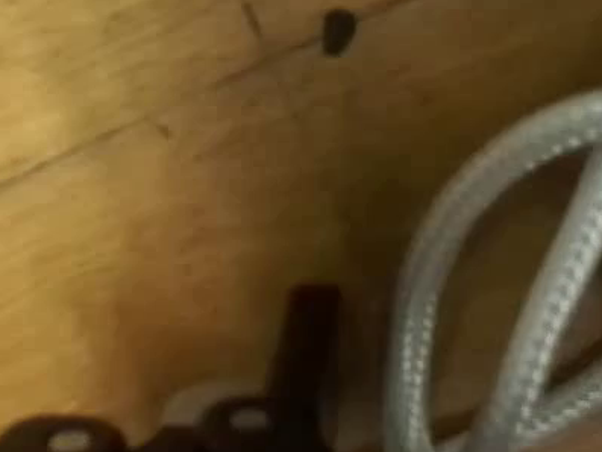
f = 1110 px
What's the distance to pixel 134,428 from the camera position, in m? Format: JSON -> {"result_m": 0.173}
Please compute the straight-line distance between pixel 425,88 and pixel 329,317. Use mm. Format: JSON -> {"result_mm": 35}
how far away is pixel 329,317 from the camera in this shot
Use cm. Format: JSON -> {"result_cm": 15.2}
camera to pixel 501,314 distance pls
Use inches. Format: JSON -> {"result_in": 6.4}
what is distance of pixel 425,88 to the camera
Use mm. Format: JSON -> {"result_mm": 155}
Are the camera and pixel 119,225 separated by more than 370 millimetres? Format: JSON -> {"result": false}
